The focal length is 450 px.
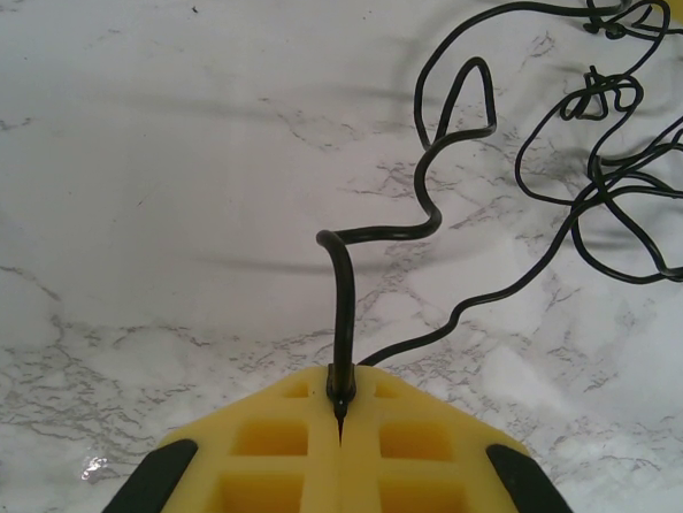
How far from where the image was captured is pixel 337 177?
161 mm

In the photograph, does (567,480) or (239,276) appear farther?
(567,480)

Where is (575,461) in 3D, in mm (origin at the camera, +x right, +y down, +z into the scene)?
(96, 84, 182)

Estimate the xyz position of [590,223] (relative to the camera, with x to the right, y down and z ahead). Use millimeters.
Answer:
(103, -14, 185)

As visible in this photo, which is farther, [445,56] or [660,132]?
[660,132]

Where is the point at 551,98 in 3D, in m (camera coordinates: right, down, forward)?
(0.085, -0.064, 0.182)

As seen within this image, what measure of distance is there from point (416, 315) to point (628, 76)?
0.452 ft

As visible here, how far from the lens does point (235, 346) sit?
0.153 m

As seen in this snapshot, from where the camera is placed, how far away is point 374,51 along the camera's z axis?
0.165 metres

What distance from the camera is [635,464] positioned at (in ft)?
0.620

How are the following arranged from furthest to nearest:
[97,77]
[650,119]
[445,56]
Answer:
[650,119]
[445,56]
[97,77]

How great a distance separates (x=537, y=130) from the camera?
18.0 cm

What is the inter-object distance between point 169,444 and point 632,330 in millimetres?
194

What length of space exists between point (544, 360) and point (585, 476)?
0.172 feet

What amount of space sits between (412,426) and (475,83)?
0.145 meters

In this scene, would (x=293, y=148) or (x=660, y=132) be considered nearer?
(x=293, y=148)

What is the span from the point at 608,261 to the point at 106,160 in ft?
0.643

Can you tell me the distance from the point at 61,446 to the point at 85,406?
0.047 ft

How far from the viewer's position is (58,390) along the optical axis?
0.140 meters

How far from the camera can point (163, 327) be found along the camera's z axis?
0.148m

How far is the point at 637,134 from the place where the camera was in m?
0.191

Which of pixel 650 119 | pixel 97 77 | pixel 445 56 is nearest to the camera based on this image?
pixel 97 77

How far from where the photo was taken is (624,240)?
18.9cm
